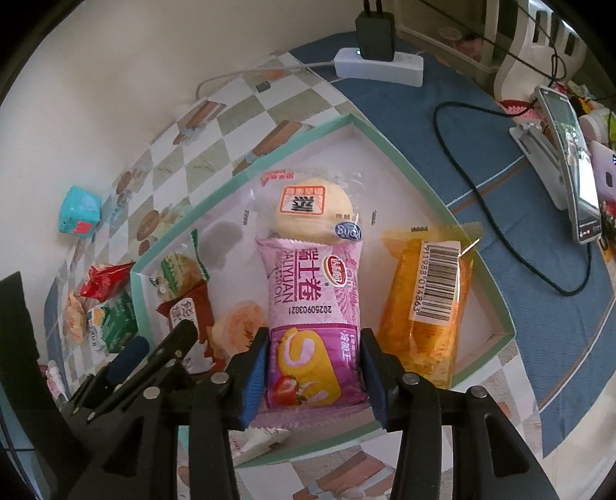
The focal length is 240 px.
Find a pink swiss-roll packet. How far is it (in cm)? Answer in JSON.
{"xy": [313, 370], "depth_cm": 8.8}
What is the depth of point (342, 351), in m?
0.09
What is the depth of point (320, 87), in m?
0.24
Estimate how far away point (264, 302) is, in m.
0.20
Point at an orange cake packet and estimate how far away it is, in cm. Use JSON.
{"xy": [428, 292], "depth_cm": 11.9}
